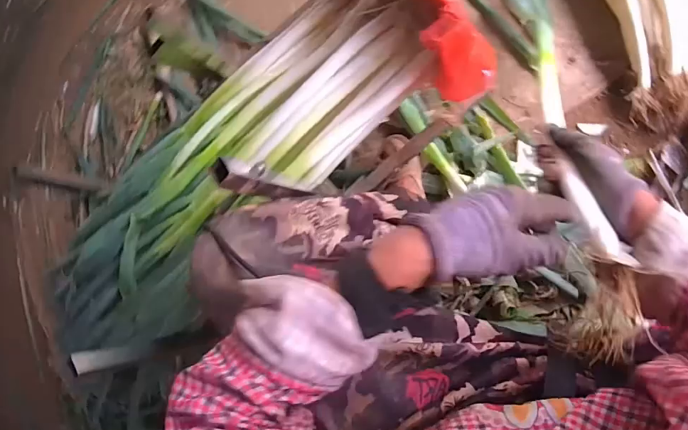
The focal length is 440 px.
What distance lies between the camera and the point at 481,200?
0.296 metres

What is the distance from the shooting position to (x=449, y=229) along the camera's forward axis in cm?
27.8

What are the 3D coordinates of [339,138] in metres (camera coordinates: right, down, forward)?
(-0.007, -0.103, 0.589)

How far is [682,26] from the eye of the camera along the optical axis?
20.61 inches

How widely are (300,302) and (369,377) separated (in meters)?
0.160

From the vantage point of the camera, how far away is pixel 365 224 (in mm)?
451

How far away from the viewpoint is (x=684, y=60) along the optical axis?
0.533 meters

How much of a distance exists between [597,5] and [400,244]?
0.675 metres

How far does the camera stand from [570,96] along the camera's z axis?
0.696 m

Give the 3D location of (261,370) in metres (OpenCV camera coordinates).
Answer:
(-0.061, 0.105, 0.285)

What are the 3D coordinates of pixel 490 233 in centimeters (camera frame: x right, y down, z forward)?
(9.7, 1.3, 28.1)

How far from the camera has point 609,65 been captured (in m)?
0.643

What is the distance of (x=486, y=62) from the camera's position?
1.598 ft

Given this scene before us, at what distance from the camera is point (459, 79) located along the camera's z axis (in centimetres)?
50.9
